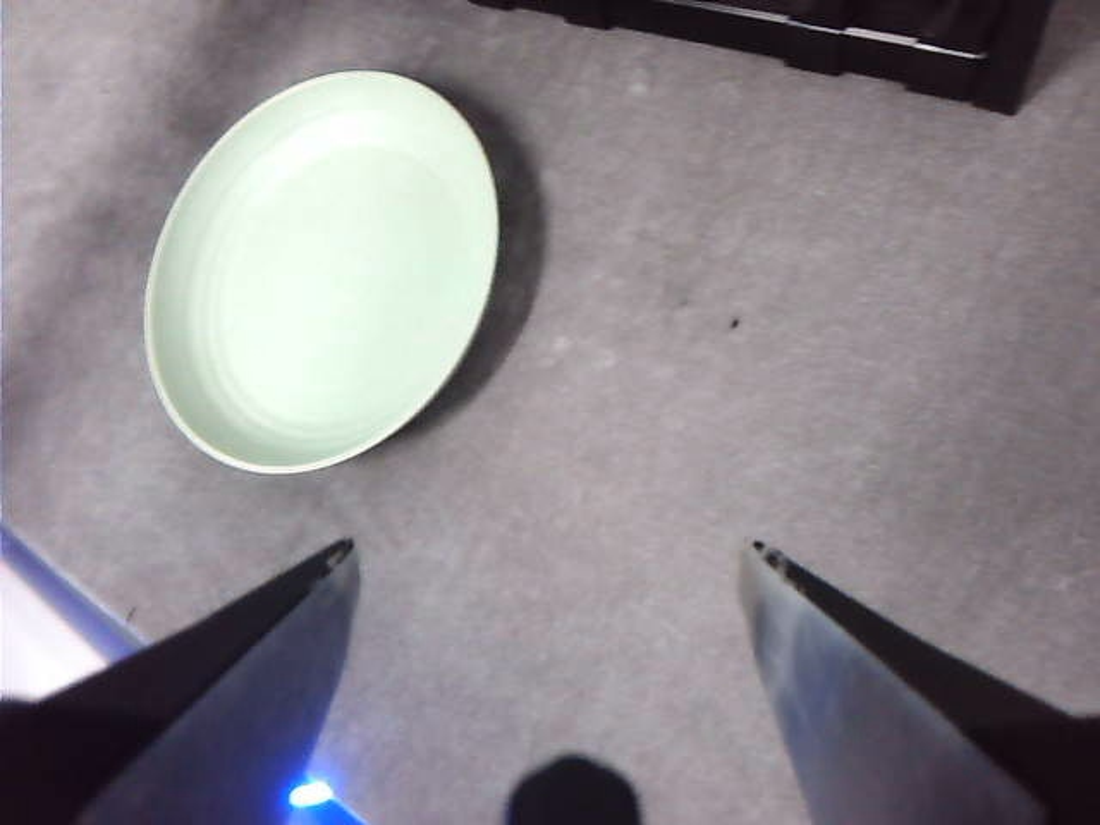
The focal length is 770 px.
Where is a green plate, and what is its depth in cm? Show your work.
Location: (318, 265)
Endpoints: (222, 460), (423, 84)
Size in pixels = sqrt((423 - 222)^2 + (460 - 84)^2) = 426 px
True size: about 19.8 cm
Depth = focal length * true size / size in pixels = 770 * 19.8 / 426 = 35.8 cm
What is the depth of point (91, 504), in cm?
42.1
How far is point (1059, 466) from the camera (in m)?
0.264
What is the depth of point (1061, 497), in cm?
26.2
